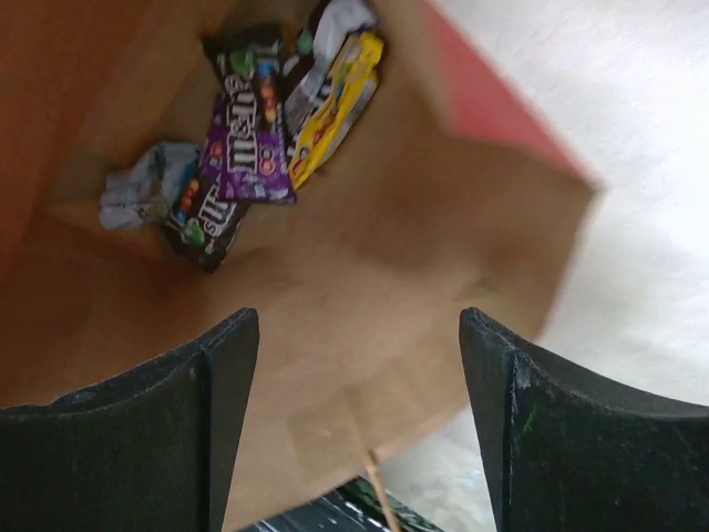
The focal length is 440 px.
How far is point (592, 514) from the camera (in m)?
0.070
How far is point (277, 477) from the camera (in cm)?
22.5
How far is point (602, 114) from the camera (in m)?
0.244
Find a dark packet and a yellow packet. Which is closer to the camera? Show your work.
Dark packet: at (247, 132), depth ≈ 32.3 cm
Yellow packet: at (352, 74), depth ≈ 28.4 cm
Compare the depths: 28.4 < 32.3
Closer to the camera: yellow packet
